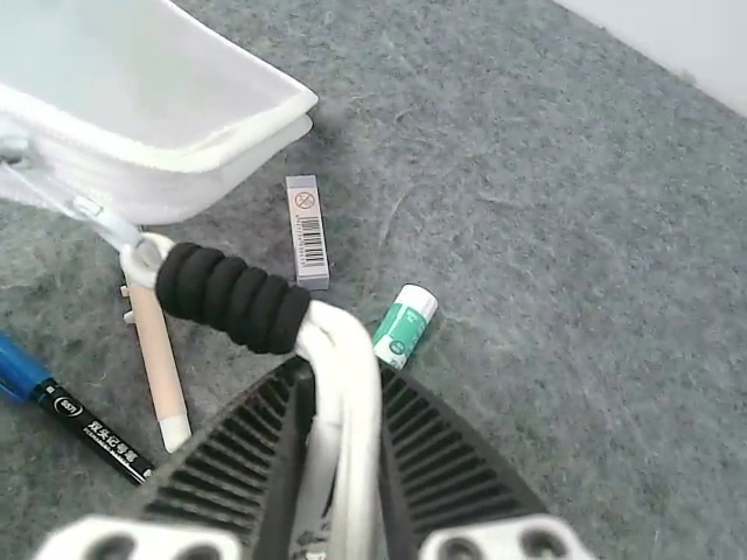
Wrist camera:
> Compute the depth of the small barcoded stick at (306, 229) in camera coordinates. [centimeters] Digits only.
28
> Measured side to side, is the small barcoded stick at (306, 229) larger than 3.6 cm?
no
